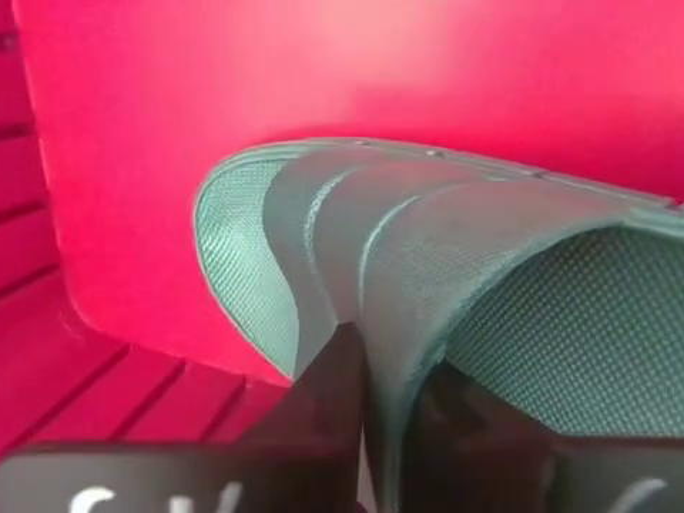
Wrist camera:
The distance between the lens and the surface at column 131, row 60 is 0.168 m.
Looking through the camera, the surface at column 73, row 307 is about 0.228 m away.
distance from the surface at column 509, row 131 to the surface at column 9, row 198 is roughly 0.198 m
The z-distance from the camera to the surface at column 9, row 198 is 0.189 m.
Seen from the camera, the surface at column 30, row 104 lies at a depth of 0.188 m.
